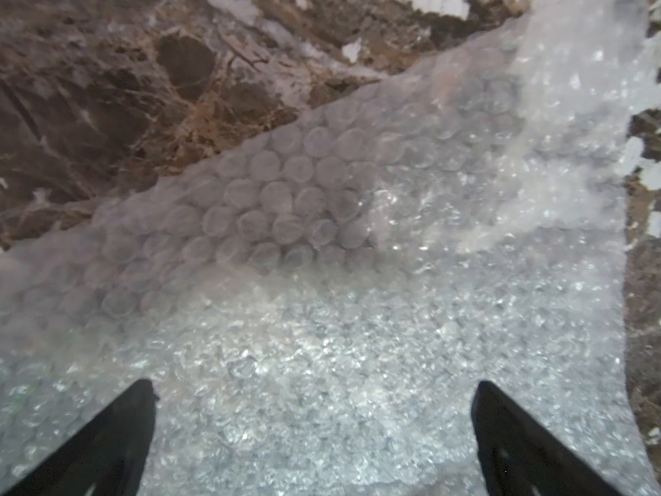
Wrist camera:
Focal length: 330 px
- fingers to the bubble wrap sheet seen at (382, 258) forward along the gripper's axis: 0.045 metres
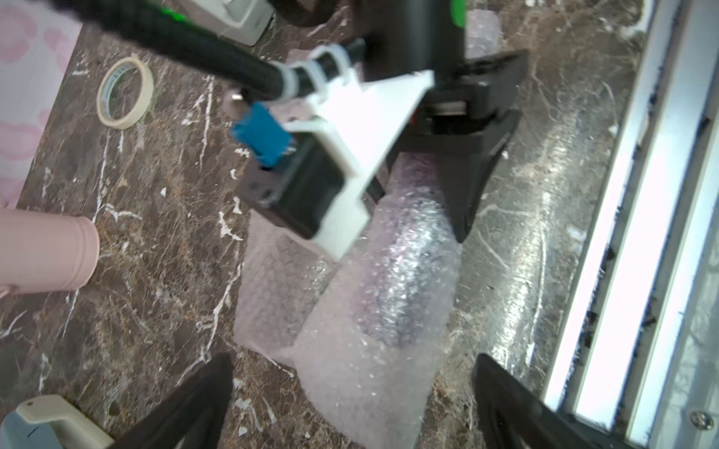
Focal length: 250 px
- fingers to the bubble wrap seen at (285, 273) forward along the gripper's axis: 0.137 metres
